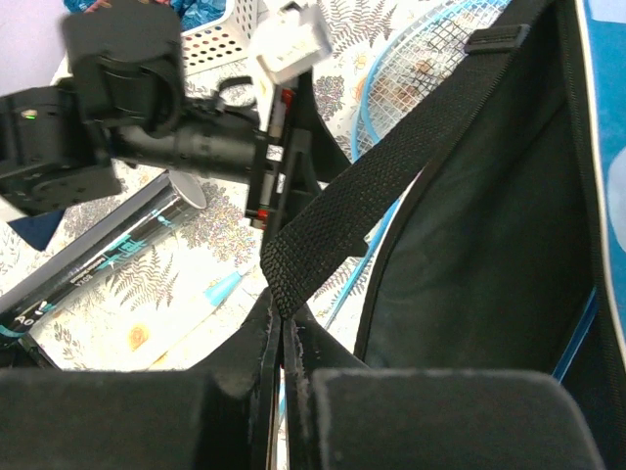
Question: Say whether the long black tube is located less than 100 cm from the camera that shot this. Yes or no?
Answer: Yes.

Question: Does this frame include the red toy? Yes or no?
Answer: No.

